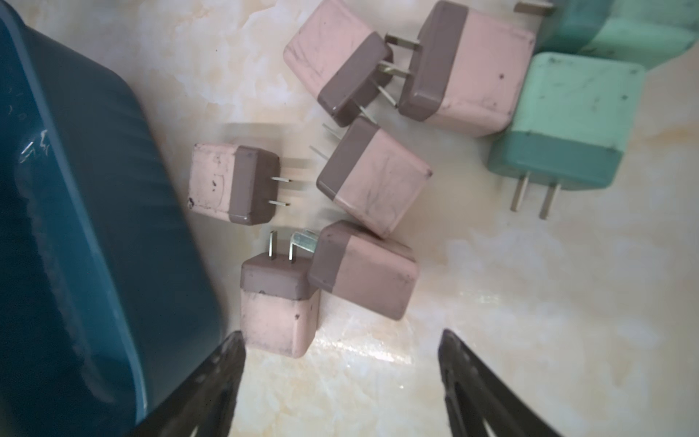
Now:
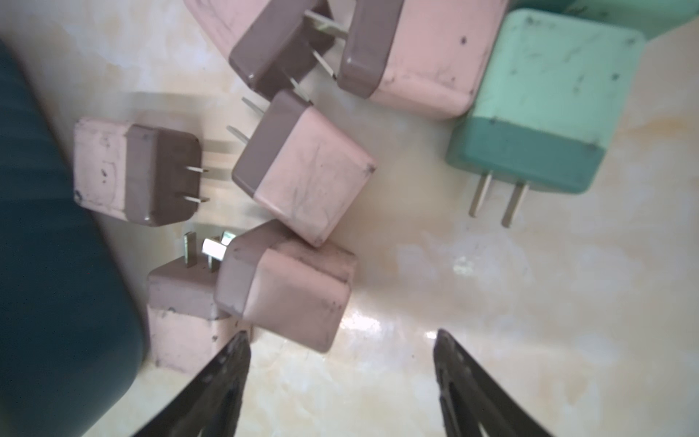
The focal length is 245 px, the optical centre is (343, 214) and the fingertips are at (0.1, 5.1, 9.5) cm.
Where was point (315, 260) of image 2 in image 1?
[386, 246]
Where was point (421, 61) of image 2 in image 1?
[470, 92]
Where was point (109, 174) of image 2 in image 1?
[218, 184]
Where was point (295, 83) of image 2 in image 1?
[364, 112]
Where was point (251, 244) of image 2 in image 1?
[338, 232]
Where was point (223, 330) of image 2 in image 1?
[304, 309]
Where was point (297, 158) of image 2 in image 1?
[371, 167]
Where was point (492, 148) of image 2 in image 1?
[529, 154]
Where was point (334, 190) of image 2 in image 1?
[400, 191]
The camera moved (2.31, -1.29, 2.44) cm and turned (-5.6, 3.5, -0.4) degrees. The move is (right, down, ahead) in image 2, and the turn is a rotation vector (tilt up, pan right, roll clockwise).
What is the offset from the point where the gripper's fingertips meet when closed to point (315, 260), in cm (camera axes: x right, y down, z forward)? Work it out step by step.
Same point in image 1: (386, 246)
Lens distortion: small
Without the rotation = (386, 246) rotated by (5.6, -3.5, 0.4) degrees = (370, 222)
Disparity in x = 370 - 315 = 55 px
Pixels from centre = 370 - 343 = 27 px
Depth = (focal length × move right - pixels from centre × move ahead) / disparity = (245 × 2.31 - 27 × 2.44) / 55 = (565.95 - 65.88) / 55 = 500.07 / 55 = 9.1 cm
Right of the camera = (x - centre x) × depth / focal length = (315 - 343) × 9.1 / 245 = -1.0 cm
Down from the camera = (y - centre y) × depth / focal length = (260 - 214) × 9.1 / 245 = 1.7 cm
Offset = (right, down, depth) - fingertips = (-1.0, 1.7, 9.1) - (0.1, 5.1, 9.5) = (-1.1, -3.4, -0.4) cm
Between the fingers? no
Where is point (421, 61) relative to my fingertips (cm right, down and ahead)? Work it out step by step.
Same point in image 1: (470, 92)
Lens distortion: small
Without the rotation = (470, 92) rotated by (5.6, -3.5, 0.4) degrees = (459, 66)
Disparity in x = 459 - 421 = 38 px
Pixels from centre = 459 - 343 = 116 px
Depth = (focal length × move right - pixels from centre × move ahead) / disparity = (245 × 2.31 - 116 × 2.44) / 38 = (565.95 - 283.04) / 38 = 282.91 / 38 = 7.4 cm
Right of the camera ≈ 2.4 cm
Down from the camera ≈ -4.3 cm
Offset = (right, down, depth) - fingertips = (2.4, -4.3, 7.4) - (0.1, 5.1, 9.5) = (2.3, -9.4, -2.1) cm
Between the fingers? no
